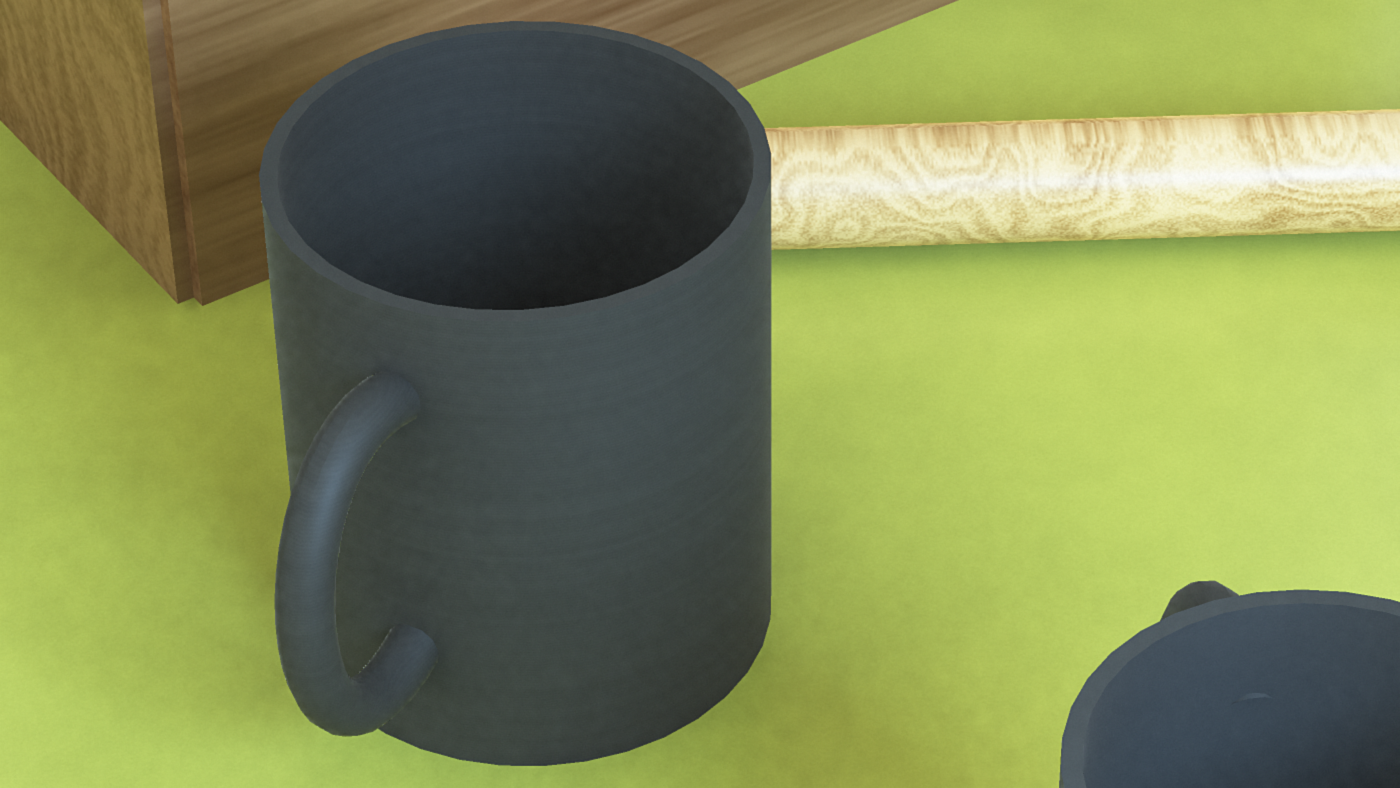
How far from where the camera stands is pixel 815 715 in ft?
2.391

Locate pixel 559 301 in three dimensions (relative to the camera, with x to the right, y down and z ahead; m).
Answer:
(-0.026, -0.017, 0.760)

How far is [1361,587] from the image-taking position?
0.754m

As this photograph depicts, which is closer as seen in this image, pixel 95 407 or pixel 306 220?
pixel 306 220

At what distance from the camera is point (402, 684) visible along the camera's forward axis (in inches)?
27.47

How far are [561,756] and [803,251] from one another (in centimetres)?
15.7

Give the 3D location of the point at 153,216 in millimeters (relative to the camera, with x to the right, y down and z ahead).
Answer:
(-110, -36, 818)

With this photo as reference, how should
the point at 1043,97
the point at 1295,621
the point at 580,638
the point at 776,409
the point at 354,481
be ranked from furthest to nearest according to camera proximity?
1. the point at 1043,97
2. the point at 776,409
3. the point at 580,638
4. the point at 354,481
5. the point at 1295,621

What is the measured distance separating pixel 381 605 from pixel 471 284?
77 millimetres

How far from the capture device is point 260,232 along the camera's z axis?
82.3 centimetres

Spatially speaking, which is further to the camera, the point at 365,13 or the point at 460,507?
the point at 365,13

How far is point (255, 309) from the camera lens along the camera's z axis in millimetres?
823

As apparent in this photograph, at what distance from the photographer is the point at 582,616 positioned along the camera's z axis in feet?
2.291

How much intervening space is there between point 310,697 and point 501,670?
4.5 centimetres

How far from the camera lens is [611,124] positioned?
0.731m

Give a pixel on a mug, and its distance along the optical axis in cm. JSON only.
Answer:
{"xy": [528, 439], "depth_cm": 67.2}

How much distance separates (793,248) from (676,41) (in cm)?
6.1

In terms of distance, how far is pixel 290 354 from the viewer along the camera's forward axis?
2.266ft
